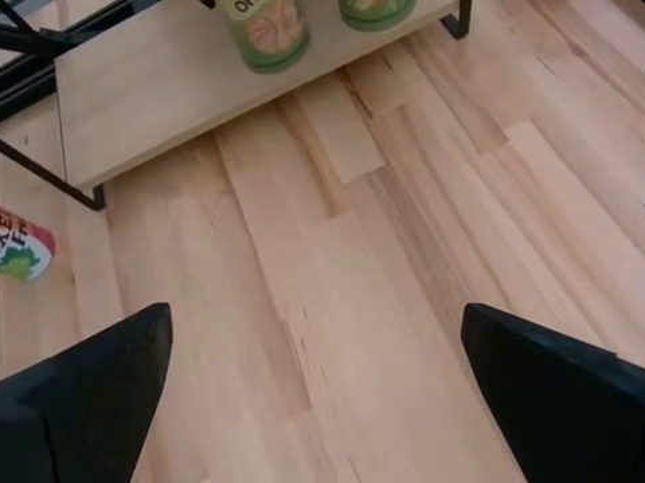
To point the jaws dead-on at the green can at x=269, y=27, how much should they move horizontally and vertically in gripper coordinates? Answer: Left: 23 millimetres, up: 100 millimetres
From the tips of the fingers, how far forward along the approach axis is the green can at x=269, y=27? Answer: 320 millimetres
